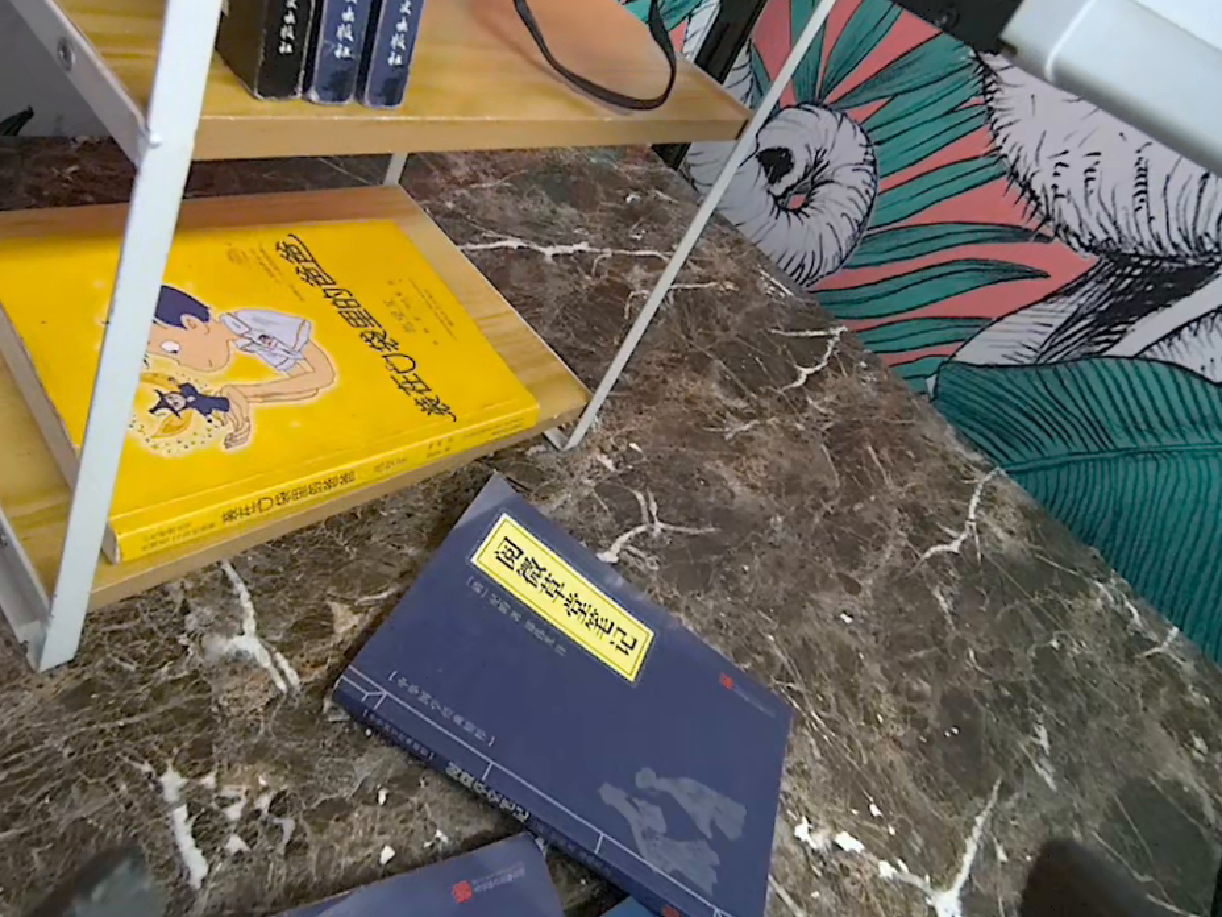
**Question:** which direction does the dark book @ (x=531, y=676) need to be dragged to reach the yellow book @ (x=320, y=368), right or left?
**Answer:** Left.

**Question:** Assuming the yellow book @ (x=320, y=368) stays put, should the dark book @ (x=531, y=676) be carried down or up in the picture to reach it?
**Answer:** Up.

